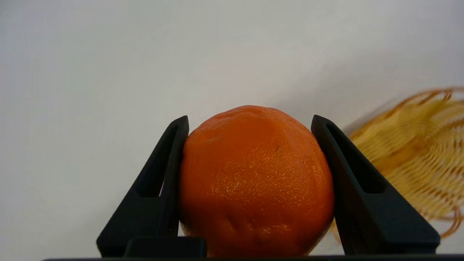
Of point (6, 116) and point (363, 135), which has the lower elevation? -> point (6, 116)
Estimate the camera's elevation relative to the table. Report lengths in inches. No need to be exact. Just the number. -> 10
